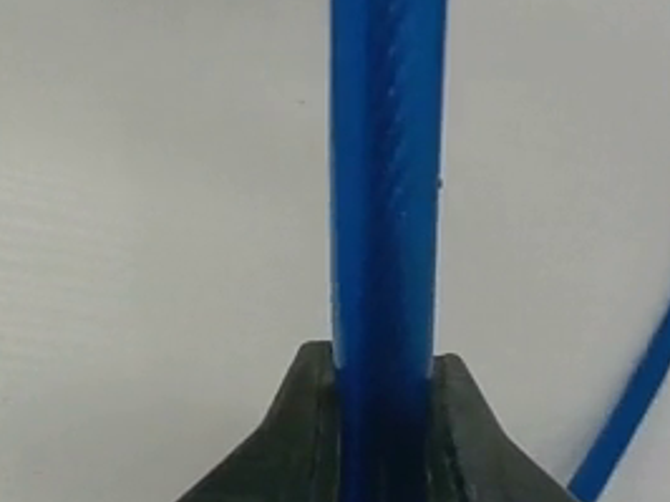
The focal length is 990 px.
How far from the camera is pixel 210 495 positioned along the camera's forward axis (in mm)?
91

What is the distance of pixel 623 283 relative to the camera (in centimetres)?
41.5

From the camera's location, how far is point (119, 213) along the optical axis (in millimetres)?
358

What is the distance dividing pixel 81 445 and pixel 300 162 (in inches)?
5.21

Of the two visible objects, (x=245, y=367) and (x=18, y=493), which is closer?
(x=18, y=493)

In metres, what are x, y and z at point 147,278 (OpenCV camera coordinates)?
(-0.066, 0.010, 0.355)

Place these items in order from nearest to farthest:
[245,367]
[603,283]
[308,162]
[245,367]
[308,162]
[603,283]

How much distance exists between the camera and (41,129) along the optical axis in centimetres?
35.8

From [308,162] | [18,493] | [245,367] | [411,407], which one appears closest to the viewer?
[411,407]

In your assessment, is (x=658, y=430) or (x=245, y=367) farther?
(x=658, y=430)

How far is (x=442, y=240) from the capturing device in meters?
0.394

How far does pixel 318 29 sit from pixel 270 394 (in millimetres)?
150

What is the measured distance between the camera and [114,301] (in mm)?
349

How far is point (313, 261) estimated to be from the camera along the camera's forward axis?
0.375 m

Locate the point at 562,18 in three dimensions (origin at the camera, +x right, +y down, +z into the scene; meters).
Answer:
(0.104, -0.106, 0.445)

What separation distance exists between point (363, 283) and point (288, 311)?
261mm

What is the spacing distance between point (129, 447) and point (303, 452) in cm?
24.9

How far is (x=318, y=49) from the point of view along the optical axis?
0.401 m

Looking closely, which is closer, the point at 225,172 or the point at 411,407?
the point at 411,407

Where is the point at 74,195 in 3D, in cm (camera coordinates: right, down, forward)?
(-9.2, -2.0, 35.5)

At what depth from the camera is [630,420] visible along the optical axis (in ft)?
1.293

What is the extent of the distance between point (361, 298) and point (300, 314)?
0.261 metres

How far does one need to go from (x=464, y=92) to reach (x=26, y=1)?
0.177 m
